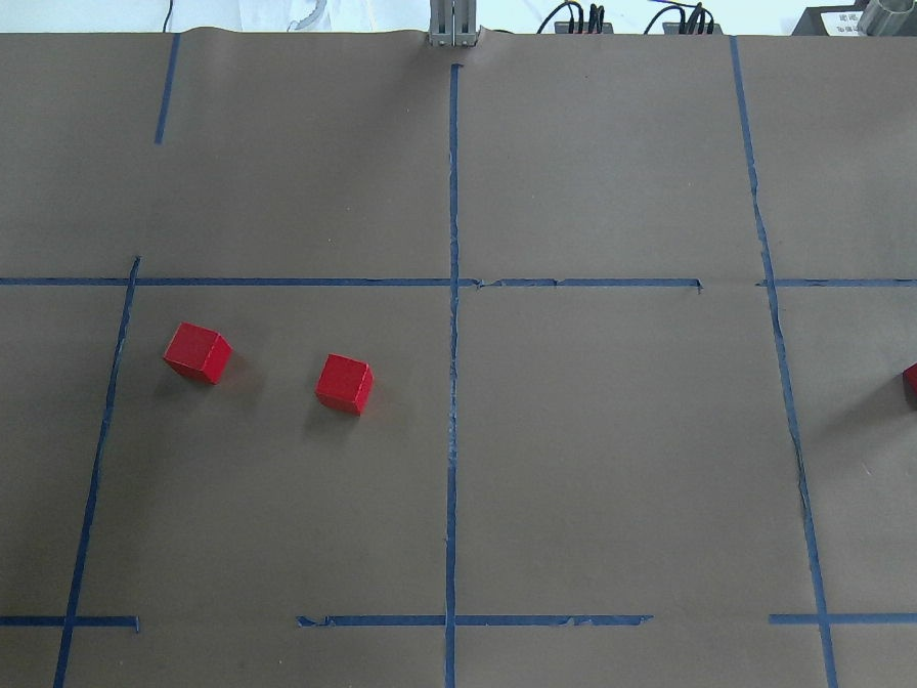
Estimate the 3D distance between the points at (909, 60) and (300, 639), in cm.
112.1
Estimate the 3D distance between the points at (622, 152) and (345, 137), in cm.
37.8
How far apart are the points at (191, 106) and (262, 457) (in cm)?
50.9
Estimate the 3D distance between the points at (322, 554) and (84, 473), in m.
0.290
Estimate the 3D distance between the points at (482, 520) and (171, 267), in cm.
49.9
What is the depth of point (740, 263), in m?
0.909
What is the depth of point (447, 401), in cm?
84.2
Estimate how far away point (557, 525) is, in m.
0.793
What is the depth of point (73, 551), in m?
0.774
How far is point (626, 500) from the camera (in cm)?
80.2
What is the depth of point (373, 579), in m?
0.767
